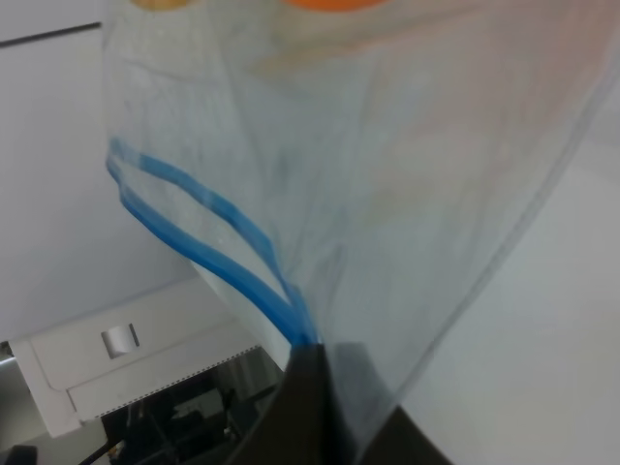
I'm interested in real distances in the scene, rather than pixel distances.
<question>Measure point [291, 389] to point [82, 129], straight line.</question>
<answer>Taking depth into account, point [291, 389] and point [82, 129] are 0.664 m apart.</answer>
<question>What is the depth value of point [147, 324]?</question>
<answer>The camera is separated from point [147, 324] by 1.262 m.</answer>
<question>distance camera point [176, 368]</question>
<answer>In this image, the depth of point [176, 368] is roughly 1.353 m.</answer>
